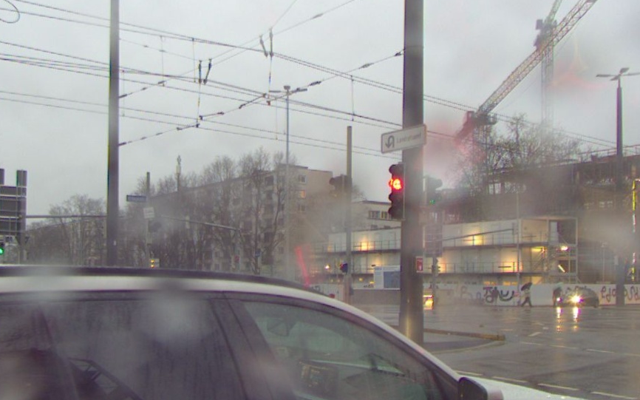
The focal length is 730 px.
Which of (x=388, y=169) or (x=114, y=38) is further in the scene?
(x=388, y=169)

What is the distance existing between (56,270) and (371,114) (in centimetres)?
1382

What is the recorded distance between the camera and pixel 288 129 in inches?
616

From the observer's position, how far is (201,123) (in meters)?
23.3

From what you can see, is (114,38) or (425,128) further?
(425,128)

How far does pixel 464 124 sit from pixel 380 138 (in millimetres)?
1617

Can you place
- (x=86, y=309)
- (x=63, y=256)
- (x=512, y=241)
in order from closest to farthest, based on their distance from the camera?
(x=86, y=309) < (x=63, y=256) < (x=512, y=241)

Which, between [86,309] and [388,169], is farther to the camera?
[388,169]

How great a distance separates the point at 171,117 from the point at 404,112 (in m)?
10.0

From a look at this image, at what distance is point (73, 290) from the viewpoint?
2094mm

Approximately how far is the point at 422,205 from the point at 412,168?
2.42 feet

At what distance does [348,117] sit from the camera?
1576cm

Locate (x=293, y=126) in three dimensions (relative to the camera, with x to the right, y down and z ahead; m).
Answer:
(-0.58, -1.47, 15.55)

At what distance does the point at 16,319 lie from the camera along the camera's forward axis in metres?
1.96

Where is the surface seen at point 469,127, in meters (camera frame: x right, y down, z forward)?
(2.85, -1.33, 15.19)

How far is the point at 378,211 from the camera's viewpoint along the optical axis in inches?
611

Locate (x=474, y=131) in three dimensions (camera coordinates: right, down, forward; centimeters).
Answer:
(294, -125, 1524)

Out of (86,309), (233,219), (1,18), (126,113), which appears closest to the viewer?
(1,18)

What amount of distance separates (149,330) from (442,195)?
13.3m

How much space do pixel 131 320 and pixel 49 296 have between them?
294mm

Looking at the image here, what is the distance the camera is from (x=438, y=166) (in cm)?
1531

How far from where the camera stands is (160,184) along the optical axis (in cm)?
2301

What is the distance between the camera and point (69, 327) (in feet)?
6.92
